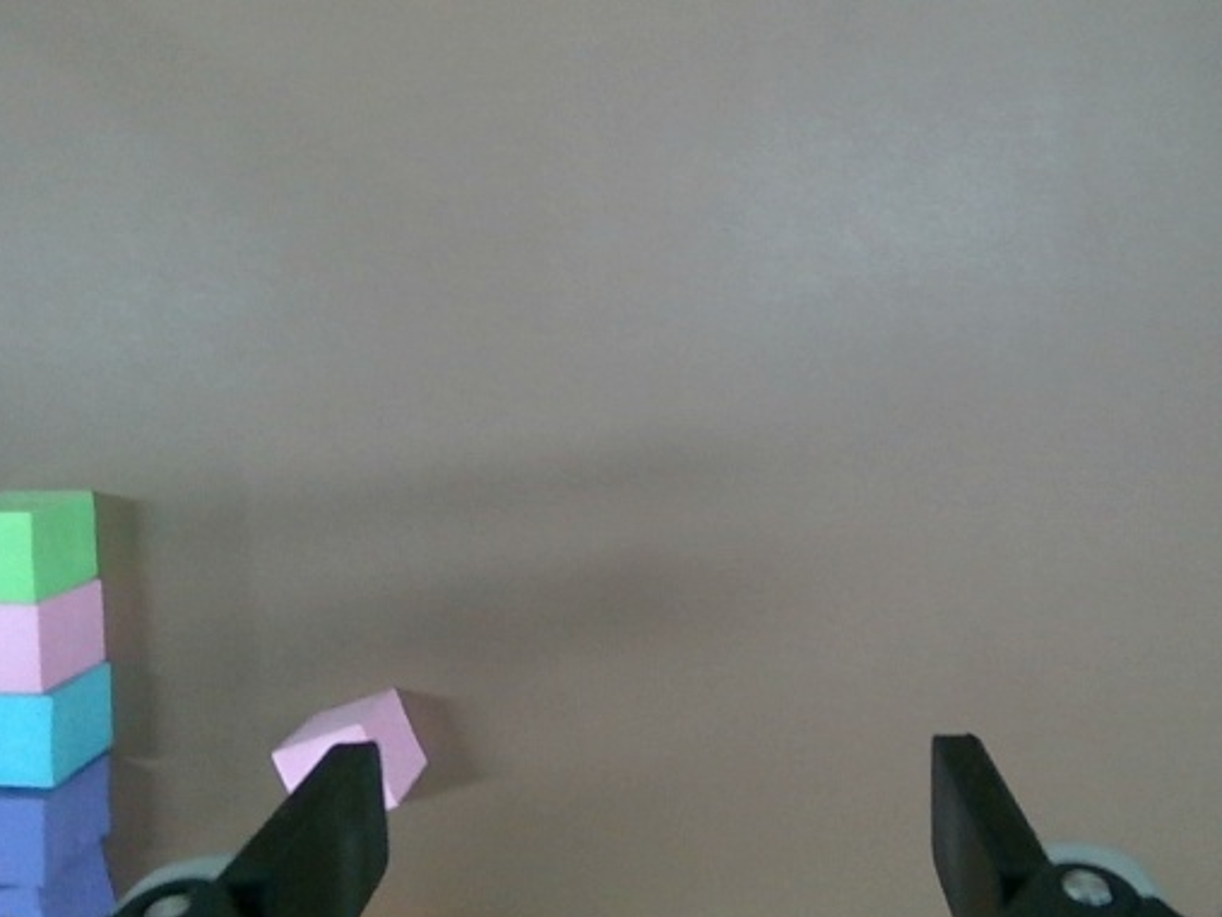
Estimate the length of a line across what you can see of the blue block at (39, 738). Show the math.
Real size: about 6.3 cm
Edges: (30, 694), (51, 788)
Size in pixels = sqrt((51 - 30)^2 + (788 - 694)^2) = 96 px
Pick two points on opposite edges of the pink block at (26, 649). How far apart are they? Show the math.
Real size: about 5.6 cm
Edges: (19, 605), (33, 691)
Size in pixels = sqrt((33 - 19)^2 + (691 - 605)^2) = 87 px
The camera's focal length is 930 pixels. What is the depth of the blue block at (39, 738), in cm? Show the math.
Depth = focal length * real size / size in pixels = 930 * 6.3 / 96 = 61.0 cm
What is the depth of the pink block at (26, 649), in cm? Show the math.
Depth = focal length * real size / size in pixels = 930 * 5.6 / 87 = 59.9 cm
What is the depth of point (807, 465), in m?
0.63
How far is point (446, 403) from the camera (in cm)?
62.8
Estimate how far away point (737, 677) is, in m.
0.64
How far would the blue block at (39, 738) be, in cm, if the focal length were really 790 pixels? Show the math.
Depth = focal length * real size / size in pixels = 790 * 6.3 / 96 = 51.8 cm
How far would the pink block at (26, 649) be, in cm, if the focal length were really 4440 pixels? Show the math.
Depth = focal length * real size / size in pixels = 4440 * 5.6 / 87 = 285.8 cm
